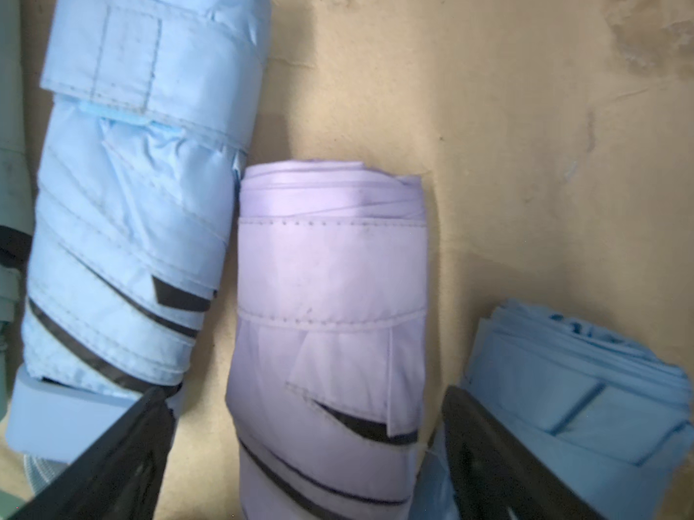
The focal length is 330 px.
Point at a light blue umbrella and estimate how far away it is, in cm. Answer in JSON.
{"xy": [144, 177], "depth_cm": 9.4}
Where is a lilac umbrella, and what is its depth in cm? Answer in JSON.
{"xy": [331, 319], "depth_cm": 9.4}
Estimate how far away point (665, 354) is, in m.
0.153
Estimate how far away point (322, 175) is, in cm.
9.4
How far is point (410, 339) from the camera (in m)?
0.101
